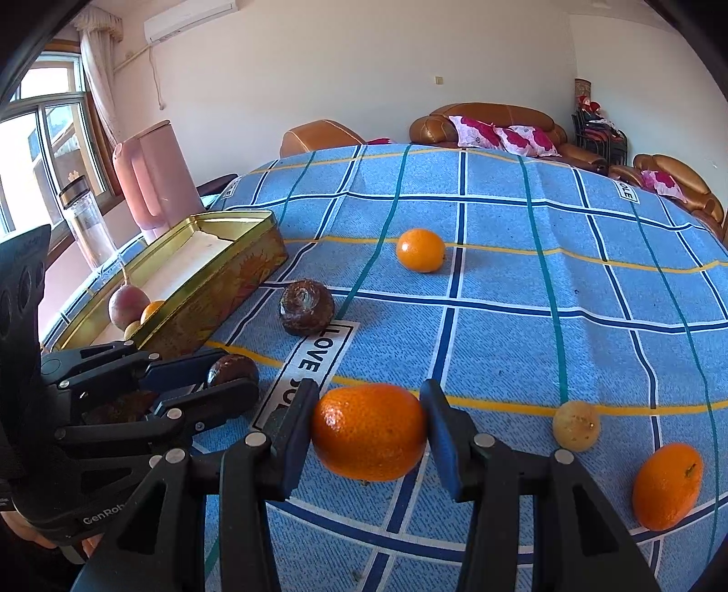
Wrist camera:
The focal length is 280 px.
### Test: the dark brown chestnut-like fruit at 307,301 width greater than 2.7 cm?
yep

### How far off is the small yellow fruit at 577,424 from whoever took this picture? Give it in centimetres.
about 9.6 cm

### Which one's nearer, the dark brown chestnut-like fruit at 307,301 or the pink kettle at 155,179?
the dark brown chestnut-like fruit

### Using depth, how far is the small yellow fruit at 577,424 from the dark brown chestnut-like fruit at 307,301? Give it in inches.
about 6.9 in

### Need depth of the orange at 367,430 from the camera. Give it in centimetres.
about 8.7 cm

